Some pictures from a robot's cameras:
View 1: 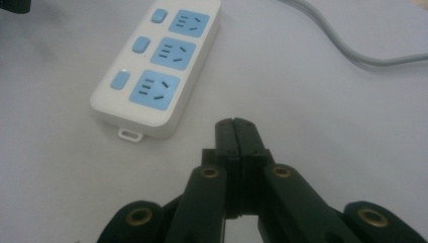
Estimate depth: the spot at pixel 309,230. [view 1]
1.9 inches
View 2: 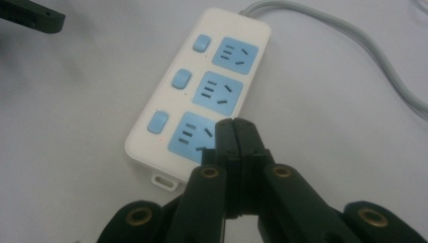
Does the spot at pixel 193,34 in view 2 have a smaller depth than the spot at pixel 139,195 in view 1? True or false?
false
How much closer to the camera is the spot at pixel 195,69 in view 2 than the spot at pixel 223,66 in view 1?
1.8 inches
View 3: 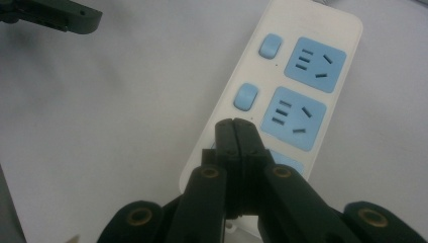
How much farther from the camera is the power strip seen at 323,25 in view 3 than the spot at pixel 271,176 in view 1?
3.4 inches
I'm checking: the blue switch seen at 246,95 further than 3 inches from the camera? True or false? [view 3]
true
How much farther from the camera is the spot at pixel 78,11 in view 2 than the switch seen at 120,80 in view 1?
2.4 inches
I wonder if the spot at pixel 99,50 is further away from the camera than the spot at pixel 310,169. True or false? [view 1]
true
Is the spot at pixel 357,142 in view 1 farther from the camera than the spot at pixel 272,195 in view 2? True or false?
true
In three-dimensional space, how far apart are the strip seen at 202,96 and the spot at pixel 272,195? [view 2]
4.9 inches
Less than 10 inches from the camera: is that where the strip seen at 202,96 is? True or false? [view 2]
true
